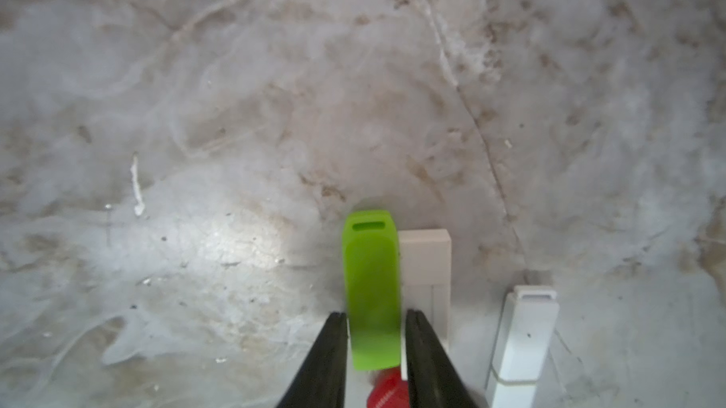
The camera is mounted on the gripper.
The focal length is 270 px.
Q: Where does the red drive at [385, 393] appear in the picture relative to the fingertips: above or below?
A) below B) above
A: A) below
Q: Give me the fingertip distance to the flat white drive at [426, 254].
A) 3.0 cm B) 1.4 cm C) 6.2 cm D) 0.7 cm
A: A) 3.0 cm
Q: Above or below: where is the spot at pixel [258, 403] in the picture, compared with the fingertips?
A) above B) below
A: B) below
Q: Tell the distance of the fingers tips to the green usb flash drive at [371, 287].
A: 1.8 cm
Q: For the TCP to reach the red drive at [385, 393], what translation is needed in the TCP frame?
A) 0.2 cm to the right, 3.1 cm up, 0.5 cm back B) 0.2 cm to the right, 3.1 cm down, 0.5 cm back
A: B) 0.2 cm to the right, 3.1 cm down, 0.5 cm back
